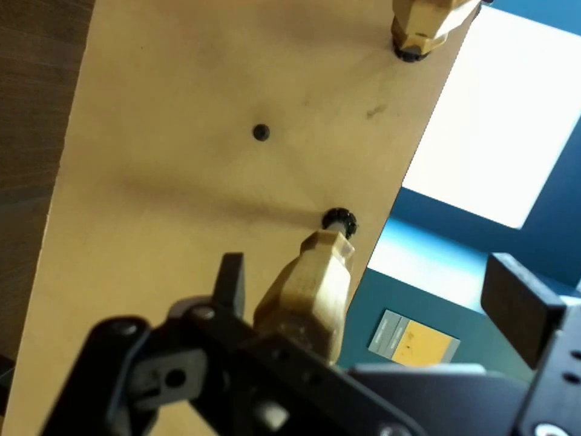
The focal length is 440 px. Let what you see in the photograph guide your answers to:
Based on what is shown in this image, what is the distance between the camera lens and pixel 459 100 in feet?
11.362

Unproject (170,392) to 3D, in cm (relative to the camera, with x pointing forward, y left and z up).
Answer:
(11.3, 3.1, -4.5)

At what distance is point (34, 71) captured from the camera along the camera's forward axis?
113.4cm

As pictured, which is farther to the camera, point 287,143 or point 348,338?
point 348,338

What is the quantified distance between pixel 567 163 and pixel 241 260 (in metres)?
3.825

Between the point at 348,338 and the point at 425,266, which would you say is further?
the point at 425,266

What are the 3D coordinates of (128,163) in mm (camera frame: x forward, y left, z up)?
(395, 145, 49)

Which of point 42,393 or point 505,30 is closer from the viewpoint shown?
point 42,393

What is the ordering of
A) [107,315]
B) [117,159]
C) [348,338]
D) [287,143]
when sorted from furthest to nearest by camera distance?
1. [348,338]
2. [107,315]
3. [117,159]
4. [287,143]

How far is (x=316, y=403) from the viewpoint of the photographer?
0.077 meters

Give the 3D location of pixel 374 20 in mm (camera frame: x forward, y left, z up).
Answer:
(332, -62, 146)

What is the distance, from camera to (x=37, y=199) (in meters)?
1.327

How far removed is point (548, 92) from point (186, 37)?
357.5cm

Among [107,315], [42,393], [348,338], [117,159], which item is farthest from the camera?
[348,338]

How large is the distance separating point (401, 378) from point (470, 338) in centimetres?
229.2

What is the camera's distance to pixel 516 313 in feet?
0.456

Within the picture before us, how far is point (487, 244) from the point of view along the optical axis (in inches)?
143.10

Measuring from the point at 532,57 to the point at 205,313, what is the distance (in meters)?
3.781

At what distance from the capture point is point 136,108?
383 mm

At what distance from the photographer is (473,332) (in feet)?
7.045

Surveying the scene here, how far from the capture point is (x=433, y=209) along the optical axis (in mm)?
3686

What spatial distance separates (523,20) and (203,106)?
3.580m

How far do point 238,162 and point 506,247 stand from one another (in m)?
3.684
